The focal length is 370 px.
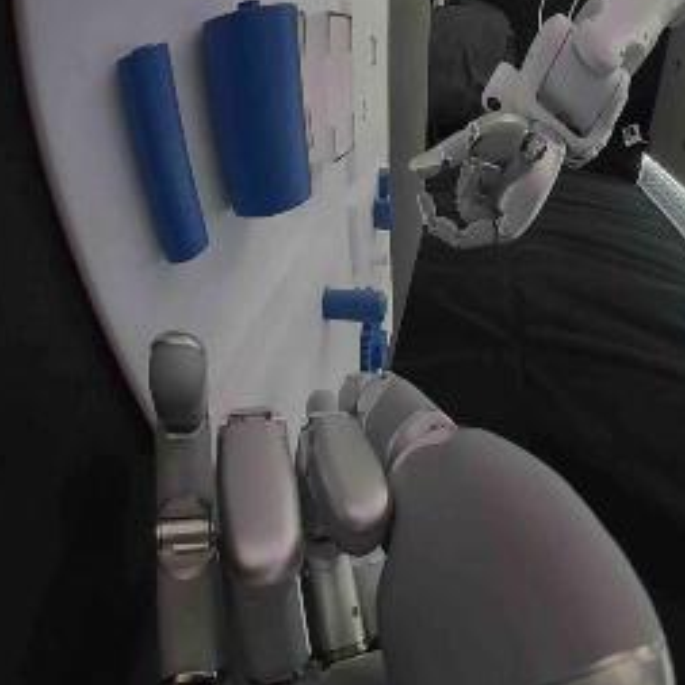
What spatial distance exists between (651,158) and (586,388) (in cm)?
268.5

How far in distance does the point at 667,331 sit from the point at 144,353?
1.741 m

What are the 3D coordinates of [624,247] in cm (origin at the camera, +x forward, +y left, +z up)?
(164.2, -152.3, 50.4)

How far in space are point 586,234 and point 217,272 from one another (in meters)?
2.189

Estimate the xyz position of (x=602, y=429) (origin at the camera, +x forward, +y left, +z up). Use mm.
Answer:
(900, -776, -186)

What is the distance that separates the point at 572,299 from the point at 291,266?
1.499 metres

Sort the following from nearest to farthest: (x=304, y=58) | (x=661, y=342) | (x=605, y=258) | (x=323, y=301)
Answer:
1. (x=304, y=58)
2. (x=323, y=301)
3. (x=661, y=342)
4. (x=605, y=258)

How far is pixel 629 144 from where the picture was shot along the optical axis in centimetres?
250.1

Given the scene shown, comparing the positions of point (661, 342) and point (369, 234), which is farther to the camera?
point (661, 342)

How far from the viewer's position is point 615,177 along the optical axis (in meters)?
2.665

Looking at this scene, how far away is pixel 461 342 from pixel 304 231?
3.617 feet

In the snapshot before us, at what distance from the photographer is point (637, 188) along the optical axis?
247.4cm

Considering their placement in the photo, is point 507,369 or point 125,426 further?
point 507,369

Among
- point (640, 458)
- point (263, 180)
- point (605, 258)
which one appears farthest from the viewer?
point (605, 258)

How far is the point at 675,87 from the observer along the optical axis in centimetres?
187.6

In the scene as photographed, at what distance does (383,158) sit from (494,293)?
1152 millimetres

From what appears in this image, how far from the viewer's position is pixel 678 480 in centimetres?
72.3

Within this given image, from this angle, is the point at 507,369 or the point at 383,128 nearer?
the point at 383,128

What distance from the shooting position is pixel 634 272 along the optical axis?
1.470 metres

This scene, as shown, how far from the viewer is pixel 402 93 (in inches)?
21.23

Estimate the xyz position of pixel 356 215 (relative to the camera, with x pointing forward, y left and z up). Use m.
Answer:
(0.335, -0.010, 0.093)

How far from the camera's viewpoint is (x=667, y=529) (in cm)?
64.7

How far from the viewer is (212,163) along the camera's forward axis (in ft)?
0.471
